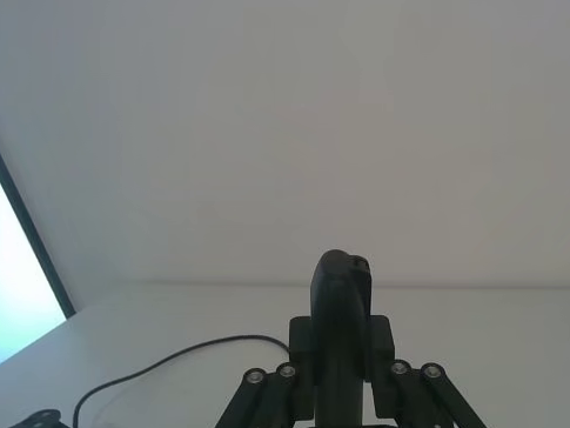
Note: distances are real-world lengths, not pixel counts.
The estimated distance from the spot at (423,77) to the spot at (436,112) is 4.3 cm.
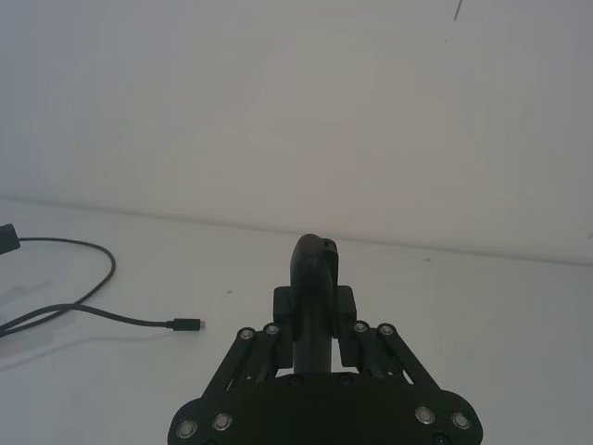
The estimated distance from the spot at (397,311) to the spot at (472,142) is 27.2 cm.
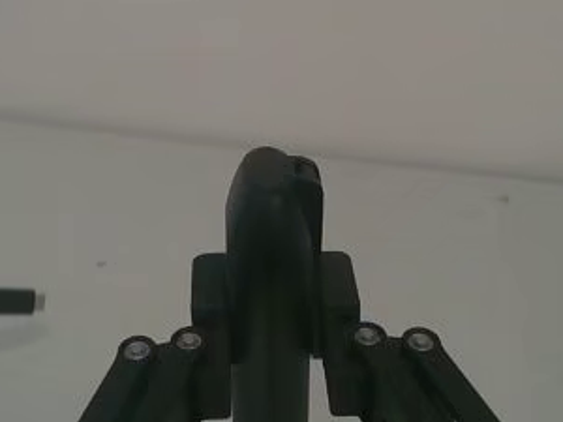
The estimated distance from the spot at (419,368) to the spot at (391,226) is 40.9 cm.
